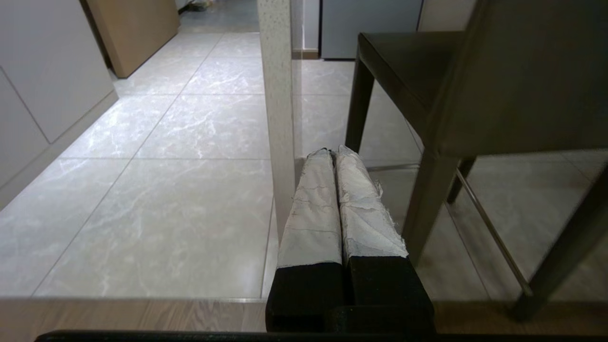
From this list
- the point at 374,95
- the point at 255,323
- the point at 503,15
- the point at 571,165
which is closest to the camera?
the point at 503,15

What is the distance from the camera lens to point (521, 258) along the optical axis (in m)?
0.93

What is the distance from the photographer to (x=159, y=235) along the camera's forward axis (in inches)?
38.90

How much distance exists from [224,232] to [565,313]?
3.223 ft

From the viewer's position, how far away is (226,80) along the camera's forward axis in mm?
1935

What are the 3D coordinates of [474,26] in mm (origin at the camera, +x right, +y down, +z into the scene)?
(174, -152, 313)

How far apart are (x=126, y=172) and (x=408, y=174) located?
1131 mm

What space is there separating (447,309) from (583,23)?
0.72 m

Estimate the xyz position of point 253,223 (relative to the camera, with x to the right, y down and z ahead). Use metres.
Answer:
(-0.174, 0.162, 1.036)

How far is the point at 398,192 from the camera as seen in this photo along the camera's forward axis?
3.767 ft

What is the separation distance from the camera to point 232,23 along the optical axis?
2950mm

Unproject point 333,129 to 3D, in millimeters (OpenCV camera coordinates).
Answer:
(136, -221, 1501)

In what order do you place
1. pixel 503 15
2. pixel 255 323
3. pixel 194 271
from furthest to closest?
pixel 194 271 > pixel 255 323 > pixel 503 15

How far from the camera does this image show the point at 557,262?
0.64 m

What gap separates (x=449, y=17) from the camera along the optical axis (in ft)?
6.78

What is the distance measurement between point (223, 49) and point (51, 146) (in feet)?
4.88

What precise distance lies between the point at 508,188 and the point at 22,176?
1850 mm

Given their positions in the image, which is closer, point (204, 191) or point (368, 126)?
point (204, 191)

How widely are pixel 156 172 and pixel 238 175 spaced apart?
33.3cm

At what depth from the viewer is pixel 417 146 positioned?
4.563 feet

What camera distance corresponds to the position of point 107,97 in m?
1.63

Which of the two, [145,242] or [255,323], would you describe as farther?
[145,242]

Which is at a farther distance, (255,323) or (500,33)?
(255,323)
